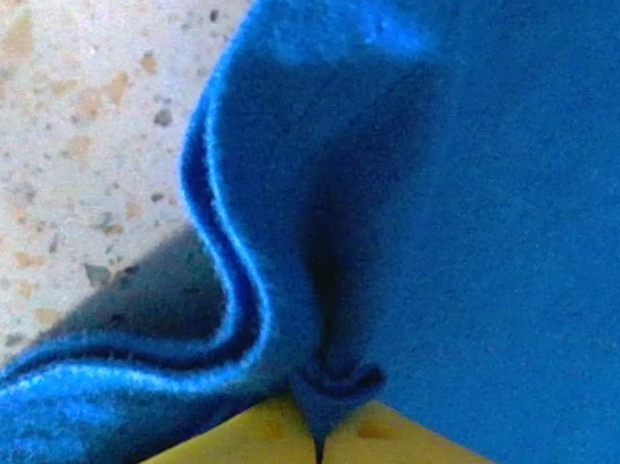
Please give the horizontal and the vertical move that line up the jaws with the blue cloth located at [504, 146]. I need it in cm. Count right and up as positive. 2.5, 4.1
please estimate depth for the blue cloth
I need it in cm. 8.5
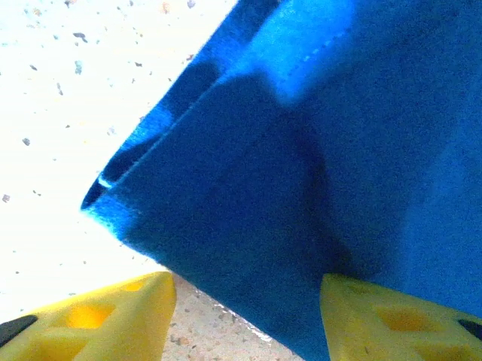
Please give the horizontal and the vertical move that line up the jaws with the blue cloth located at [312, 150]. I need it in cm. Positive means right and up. 1.8, 4.5
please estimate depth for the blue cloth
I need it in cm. 7.8
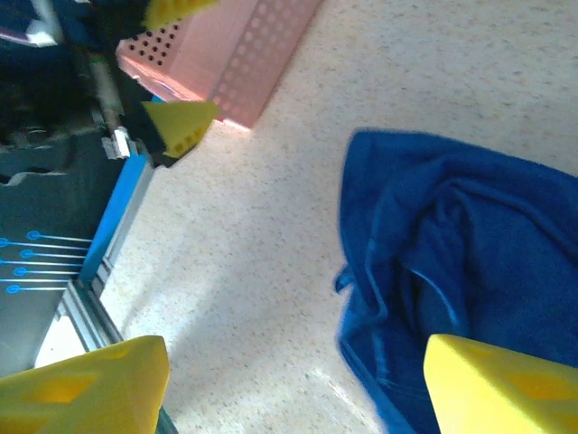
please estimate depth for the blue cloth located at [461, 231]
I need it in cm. 26.6
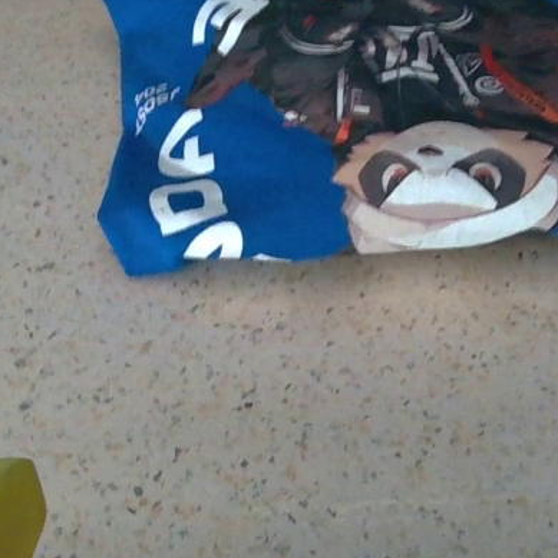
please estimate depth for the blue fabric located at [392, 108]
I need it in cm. 21.0
